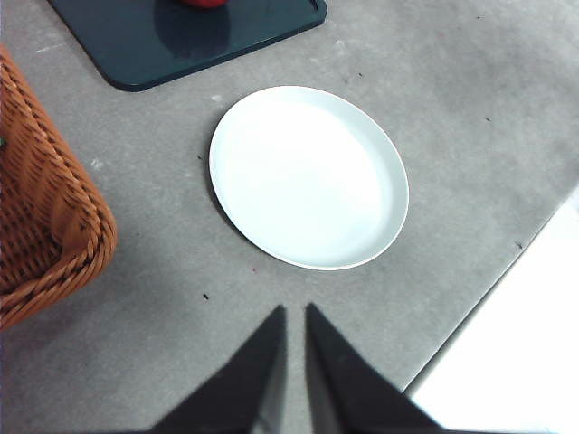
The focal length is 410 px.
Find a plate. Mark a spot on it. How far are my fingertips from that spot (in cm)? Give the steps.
Where the fingertips would meet: at (299, 316), depth ≈ 12.3 cm
Plate: at (237, 193), depth ≈ 34.9 cm
Ahead = object depth − fingertip depth = 34.9 − 12.3 = 22.6 cm
Right of the fingertips ≈ -5.1 cm
Down from the fingertips ≈ -5.0 cm
Total distance = √(ahead² + right² + down²) = √(22.6² + (-5.1)² + (-5.0)²) = 23.7 cm
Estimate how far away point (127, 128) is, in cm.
34.9
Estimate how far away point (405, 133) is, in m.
0.45
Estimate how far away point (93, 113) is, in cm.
34.5
